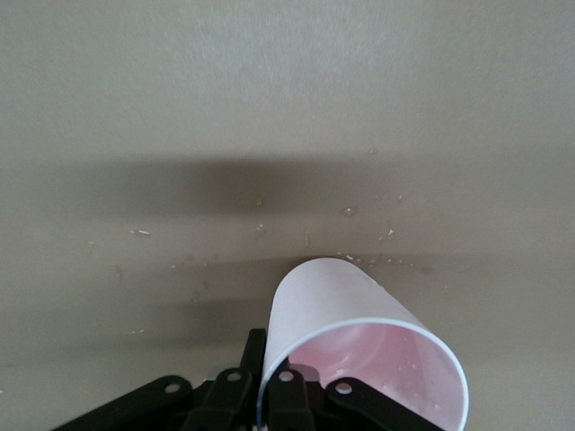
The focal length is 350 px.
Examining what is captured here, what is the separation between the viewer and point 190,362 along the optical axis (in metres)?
0.20

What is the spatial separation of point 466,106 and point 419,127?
0.086 feet

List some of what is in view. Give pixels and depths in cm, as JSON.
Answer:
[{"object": "cup", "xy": [359, 360], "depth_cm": 18.9}]

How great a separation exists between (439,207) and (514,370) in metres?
0.13

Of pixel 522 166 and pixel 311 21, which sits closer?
pixel 311 21

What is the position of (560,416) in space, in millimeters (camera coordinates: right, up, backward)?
(190, -138, -244)

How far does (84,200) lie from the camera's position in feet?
0.57

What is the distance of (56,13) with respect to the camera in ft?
0.49

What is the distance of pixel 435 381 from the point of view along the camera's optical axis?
5.55 inches

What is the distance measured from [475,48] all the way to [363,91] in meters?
0.06

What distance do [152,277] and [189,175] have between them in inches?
2.38

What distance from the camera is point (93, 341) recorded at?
19.6 centimetres

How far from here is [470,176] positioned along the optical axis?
0.611 feet

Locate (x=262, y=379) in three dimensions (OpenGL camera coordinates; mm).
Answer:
(-10, -56, -122)

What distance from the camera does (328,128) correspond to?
0.17m

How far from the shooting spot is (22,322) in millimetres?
189

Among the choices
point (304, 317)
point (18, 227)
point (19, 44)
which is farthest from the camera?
point (18, 227)

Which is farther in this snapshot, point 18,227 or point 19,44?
point 18,227
